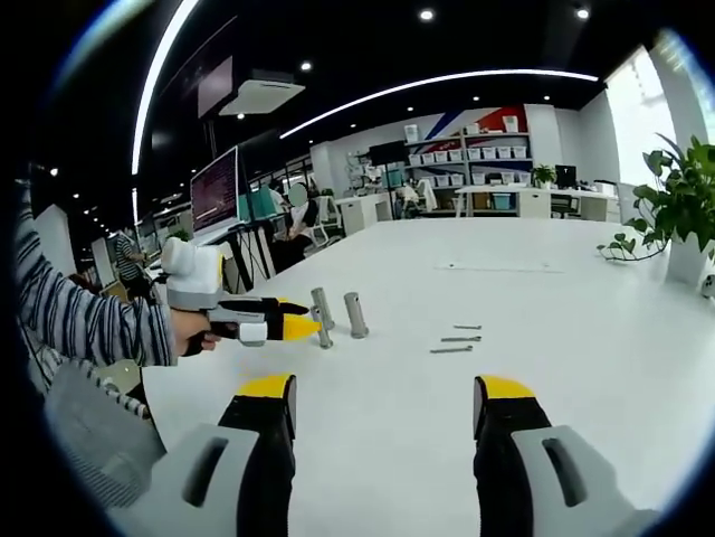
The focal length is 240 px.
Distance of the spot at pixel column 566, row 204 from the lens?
269.5 centimetres

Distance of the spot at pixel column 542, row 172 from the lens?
231.0 centimetres

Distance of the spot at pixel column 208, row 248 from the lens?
20.1 centimetres

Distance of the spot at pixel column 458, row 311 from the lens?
34.1 centimetres

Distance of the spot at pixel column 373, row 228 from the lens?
104.8 centimetres

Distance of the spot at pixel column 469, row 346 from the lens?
26.0 centimetres

